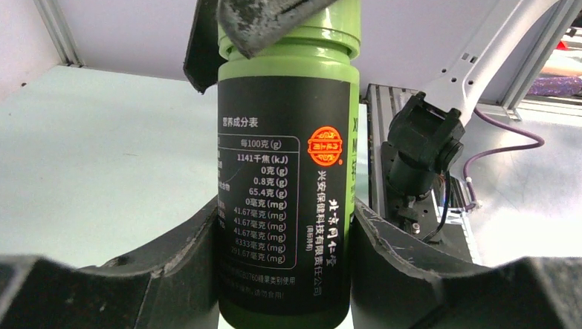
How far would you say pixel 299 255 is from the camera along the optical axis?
0.099m

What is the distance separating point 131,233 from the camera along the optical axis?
0.415m

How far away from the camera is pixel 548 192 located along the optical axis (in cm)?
50.8

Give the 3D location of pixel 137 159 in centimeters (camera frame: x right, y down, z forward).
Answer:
(-24.8, -0.9, 51.6)

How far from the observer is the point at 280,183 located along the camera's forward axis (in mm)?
96

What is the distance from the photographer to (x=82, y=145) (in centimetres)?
53.5

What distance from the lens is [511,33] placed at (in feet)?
1.175

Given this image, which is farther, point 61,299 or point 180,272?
point 180,272

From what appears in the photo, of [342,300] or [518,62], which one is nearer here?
[342,300]

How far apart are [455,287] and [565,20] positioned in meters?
0.757

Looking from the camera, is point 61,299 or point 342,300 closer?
point 61,299

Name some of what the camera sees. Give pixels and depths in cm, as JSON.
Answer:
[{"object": "green bottle", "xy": [288, 168], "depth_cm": 9.5}]

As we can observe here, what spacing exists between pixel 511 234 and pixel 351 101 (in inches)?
18.32

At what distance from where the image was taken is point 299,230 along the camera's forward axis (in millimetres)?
98

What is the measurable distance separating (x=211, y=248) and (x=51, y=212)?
0.447m

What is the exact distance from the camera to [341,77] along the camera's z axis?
97 millimetres

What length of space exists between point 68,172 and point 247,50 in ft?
1.731

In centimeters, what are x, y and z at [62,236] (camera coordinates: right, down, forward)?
(-29.1, 9.2, 40.7)
